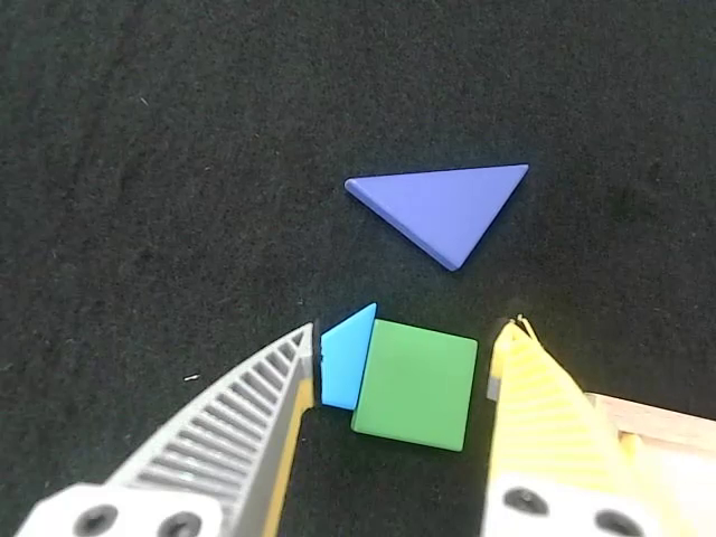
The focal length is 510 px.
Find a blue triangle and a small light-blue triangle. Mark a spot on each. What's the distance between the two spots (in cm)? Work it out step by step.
Blue triangle: at (442, 208), depth ≈ 17.0 cm
Small light-blue triangle: at (346, 356), depth ≈ 15.5 cm
Gap across the image ≈ 5.7 cm
Depth gap = 17.0 − 15.5 = 1.5 cm
Straight-line distance = √(gap across the image² + depth gap²) = √(5.7² + 1.5²) = 5.9 cm
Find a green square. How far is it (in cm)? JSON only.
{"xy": [416, 383], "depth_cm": 15.7}
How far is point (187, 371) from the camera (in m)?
0.156
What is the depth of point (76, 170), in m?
0.161
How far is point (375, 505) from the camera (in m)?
0.158
